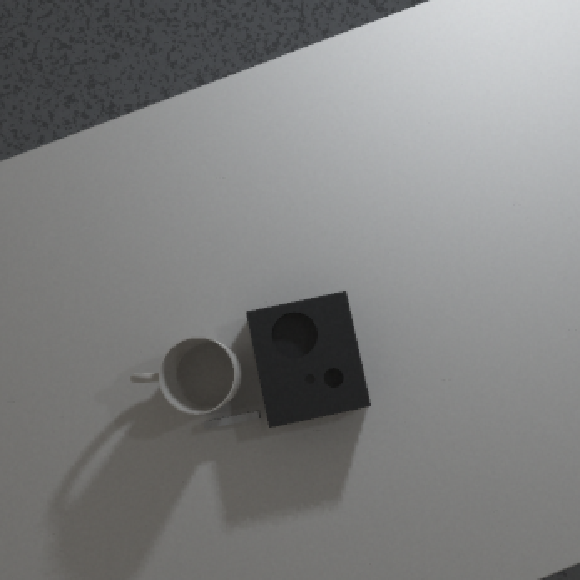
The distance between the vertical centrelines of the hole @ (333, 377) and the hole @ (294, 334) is 6.2 cm.
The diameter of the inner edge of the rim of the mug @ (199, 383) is 7.6 cm.
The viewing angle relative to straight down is 6°.
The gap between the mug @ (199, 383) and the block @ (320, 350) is 2.0 cm.
